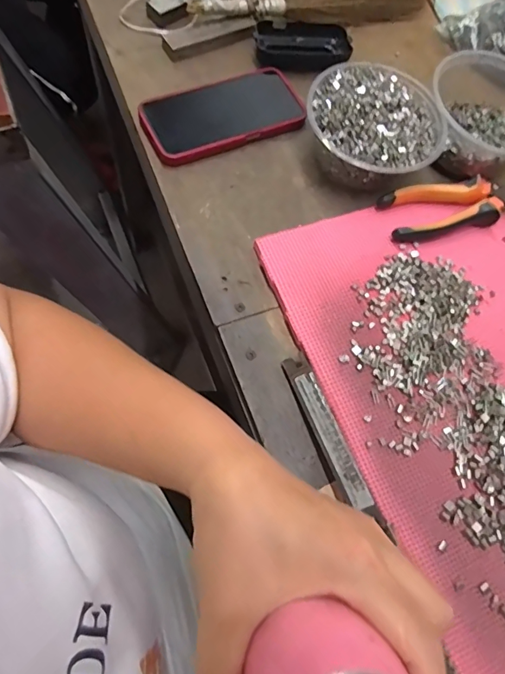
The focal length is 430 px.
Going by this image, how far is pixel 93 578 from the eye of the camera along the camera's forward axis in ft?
0.694

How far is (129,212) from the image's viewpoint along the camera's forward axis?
109.7 centimetres

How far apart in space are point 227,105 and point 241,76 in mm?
52

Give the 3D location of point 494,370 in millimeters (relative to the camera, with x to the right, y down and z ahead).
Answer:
(214, 29, 381)

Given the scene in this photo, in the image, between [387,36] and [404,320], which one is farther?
[387,36]

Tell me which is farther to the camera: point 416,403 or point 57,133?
point 57,133

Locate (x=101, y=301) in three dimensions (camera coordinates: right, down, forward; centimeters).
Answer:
(-28.6, -6.7, 81.7)

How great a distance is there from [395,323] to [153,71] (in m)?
0.375

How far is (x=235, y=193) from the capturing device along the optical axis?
43.5cm

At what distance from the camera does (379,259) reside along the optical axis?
1.335 ft

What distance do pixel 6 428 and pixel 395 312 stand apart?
312mm

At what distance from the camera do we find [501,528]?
1.092 feet

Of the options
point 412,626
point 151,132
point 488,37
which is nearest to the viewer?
point 412,626

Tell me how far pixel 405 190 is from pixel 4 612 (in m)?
0.432

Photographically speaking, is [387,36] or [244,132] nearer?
[244,132]

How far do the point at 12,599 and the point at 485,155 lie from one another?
0.513 meters

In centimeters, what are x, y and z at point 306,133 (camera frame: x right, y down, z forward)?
(5.8, -22.1, 47.1)

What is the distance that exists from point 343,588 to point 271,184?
375 mm

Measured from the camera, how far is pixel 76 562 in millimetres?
207

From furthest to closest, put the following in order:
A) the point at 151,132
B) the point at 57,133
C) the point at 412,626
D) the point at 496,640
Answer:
the point at 57,133 → the point at 151,132 → the point at 496,640 → the point at 412,626

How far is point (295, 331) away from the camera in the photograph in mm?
377

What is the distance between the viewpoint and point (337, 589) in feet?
0.569

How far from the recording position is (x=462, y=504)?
335 millimetres
